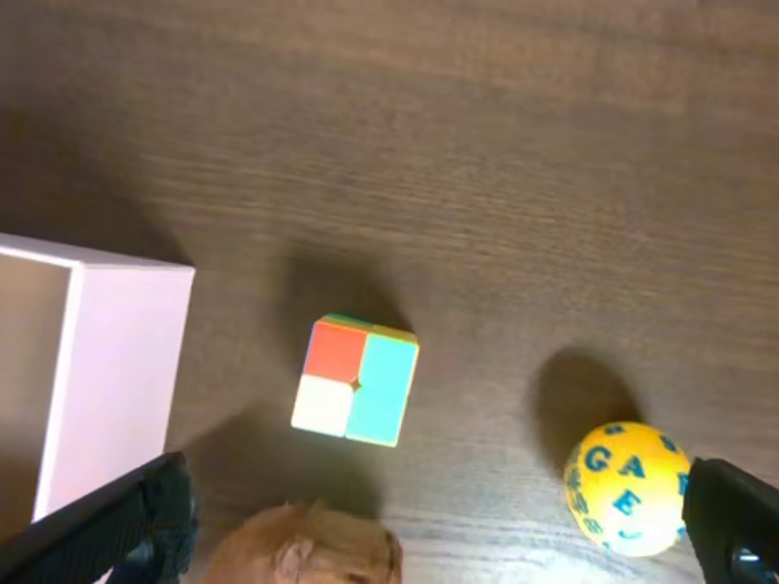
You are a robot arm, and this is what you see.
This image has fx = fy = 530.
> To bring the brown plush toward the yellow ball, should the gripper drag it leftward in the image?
no
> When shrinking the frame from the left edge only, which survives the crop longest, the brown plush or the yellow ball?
the yellow ball
